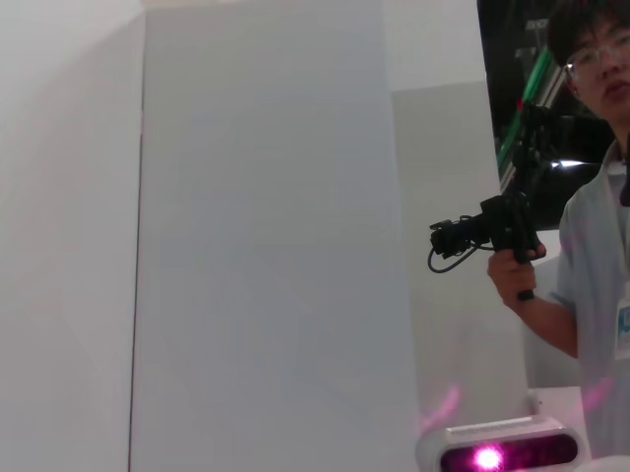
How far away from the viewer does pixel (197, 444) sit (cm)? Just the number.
78.3
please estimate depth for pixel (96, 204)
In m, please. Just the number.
0.759
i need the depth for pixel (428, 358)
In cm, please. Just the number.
186.3
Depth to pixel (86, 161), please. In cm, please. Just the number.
74.2
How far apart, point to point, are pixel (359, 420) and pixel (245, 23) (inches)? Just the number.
24.8
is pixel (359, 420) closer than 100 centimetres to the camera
Yep.
